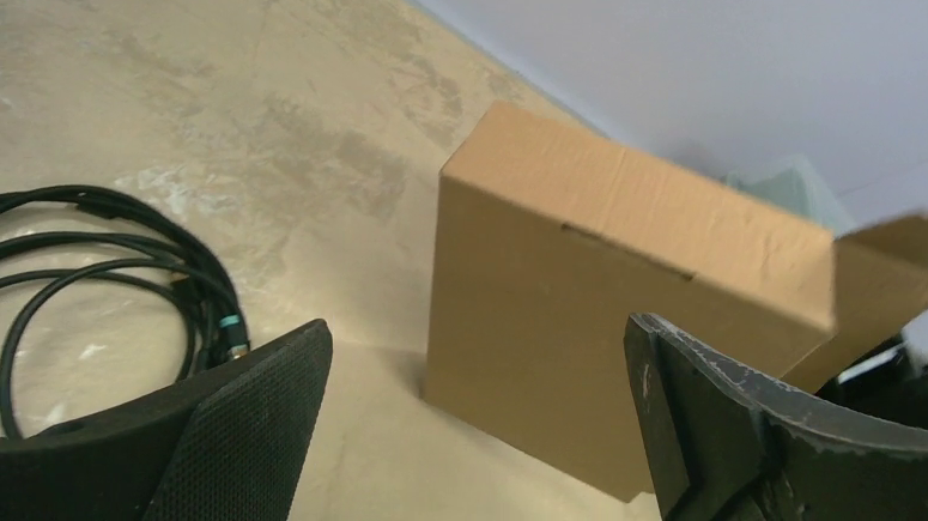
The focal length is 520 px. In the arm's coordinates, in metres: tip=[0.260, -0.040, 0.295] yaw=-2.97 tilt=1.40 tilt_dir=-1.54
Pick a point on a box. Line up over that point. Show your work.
Box: at (588, 236)
Spot straight below the gripper: (227, 436)
Offset right in the image ≈ 0.067 m
Offset up in the image ≈ 0.060 m
Image right, in the arm's axes = (cos(yaw), sin(yaw)) = (cos(-2.97), sin(-2.97)) = (-0.985, -0.171)
Image up, in the arm's axes = (-sin(yaw), cos(yaw)) = (0.171, -0.985)
Move = offset right × image right + offset up × image up = 0.067 × (-0.985, -0.171) + 0.060 × (0.171, -0.985) = (-0.056, -0.071) m
New position = tip + move = (0.260, -0.040) + (-0.056, -0.071) = (0.204, -0.111) m
Length of the move = √((-0.056)² + (-0.071)²) = 0.090 m
Lined up before the move (within 0.02 m)? 0.090 ≥ 0.02, so no
